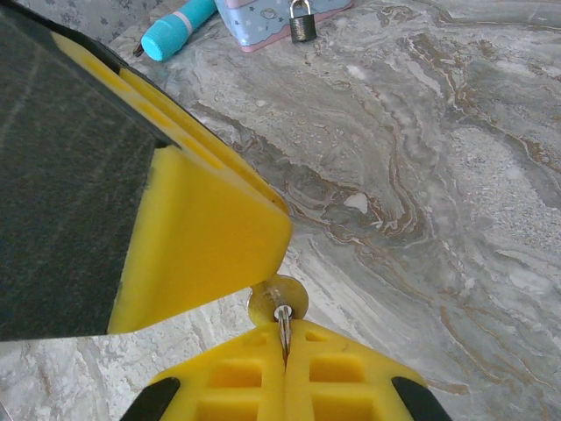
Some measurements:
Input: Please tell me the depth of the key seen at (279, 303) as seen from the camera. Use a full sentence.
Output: The key seen at (279, 303) lies at roughly 99 mm from the camera.
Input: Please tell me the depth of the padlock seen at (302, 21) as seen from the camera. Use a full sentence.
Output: The padlock seen at (302, 21) lies at roughly 430 mm from the camera.
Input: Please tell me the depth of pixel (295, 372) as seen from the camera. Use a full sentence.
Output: Pixel (295, 372) lies at roughly 65 mm from the camera.
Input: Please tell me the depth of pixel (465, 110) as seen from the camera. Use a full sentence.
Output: Pixel (465, 110) lies at roughly 323 mm from the camera.
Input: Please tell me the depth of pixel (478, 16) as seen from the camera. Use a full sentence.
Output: Pixel (478, 16) lies at roughly 396 mm from the camera.
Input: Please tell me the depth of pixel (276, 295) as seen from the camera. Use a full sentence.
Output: Pixel (276, 295) lies at roughly 100 mm from the camera.
